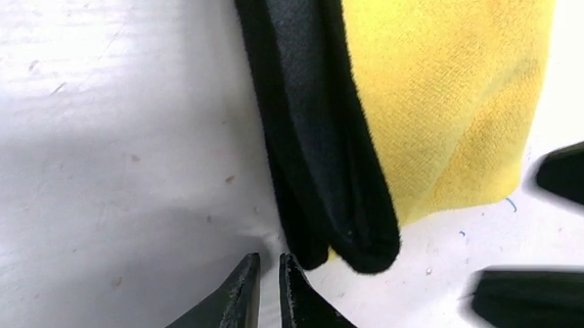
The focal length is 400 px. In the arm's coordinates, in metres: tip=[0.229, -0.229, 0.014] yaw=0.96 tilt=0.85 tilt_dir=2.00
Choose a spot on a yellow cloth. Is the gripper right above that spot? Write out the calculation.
Yellow cloth: at (442, 148)
Where the gripper would land: (262, 254)
Gap right in the image ≈ 0.069 m
Gap up in the image ≈ 0.041 m
Image right, in the arm's axes = (cos(yaw), sin(yaw)) = (cos(0.96), sin(0.96)) = (0.574, 0.819)
Image up, in the arm's axes = (-sin(yaw), cos(yaw)) = (-0.819, 0.574)
Move = gap right × image right + gap up × image up = 0.069 × (0.574, 0.819) + 0.041 × (-0.819, 0.574) = (0.006, 0.080) m
New position = tip + move = (0.229, -0.229) + (0.006, 0.080) = (0.235, -0.149) m
Length of the move = √(0.006² + 0.080²) = 0.080 m
Lined up (within 0.02 m)? 0.080 ≥ 0.02, so no
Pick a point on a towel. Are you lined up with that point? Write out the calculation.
Towel: at (399, 56)
Where the gripper would land: (262, 254)
Gap right in the image ≈ 0.050 m
Gap up in the image ≈ 0.077 m
Image right, in the arm's axes = (cos(yaw), sin(yaw)) = (cos(0.96), sin(0.96)) = (0.574, 0.819)
Image up, in the arm's axes = (-sin(yaw), cos(yaw)) = (-0.819, 0.574)
Move = gap right × image right + gap up × image up = 0.050 × (0.574, 0.819) + 0.077 × (-0.819, 0.574) = (-0.034, 0.085) m
New position = tip + move = (0.229, -0.229) + (-0.034, 0.085) = (0.195, -0.144) m
Length of the move = √((-0.034)² + 0.085²) = 0.092 m
Lined up (within 0.02 m)? 0.092 ≥ 0.02, so no
